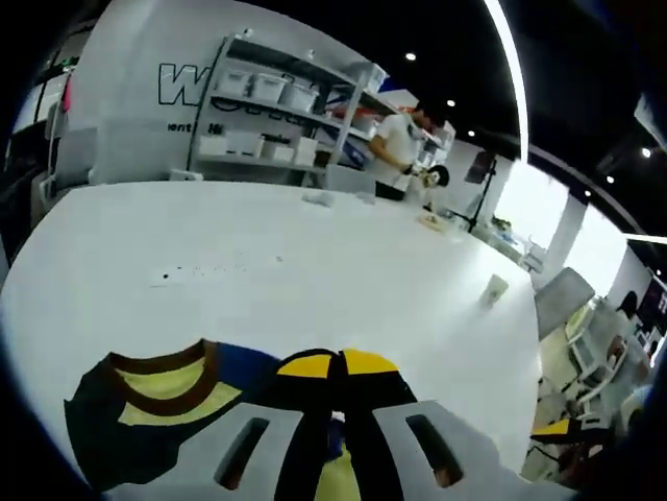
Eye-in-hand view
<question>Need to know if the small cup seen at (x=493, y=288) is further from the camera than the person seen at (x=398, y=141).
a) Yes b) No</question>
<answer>b)</answer>
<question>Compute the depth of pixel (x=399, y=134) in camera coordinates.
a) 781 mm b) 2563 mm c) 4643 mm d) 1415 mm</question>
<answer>d)</answer>
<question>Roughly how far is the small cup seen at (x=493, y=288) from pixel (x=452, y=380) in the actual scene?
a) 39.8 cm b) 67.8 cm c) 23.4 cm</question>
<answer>a)</answer>
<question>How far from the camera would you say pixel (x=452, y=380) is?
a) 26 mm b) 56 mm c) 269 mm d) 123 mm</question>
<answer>c)</answer>
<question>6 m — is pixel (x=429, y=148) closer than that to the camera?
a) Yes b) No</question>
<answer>a)</answer>
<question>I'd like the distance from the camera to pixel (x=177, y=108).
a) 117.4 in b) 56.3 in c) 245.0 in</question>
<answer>b)</answer>
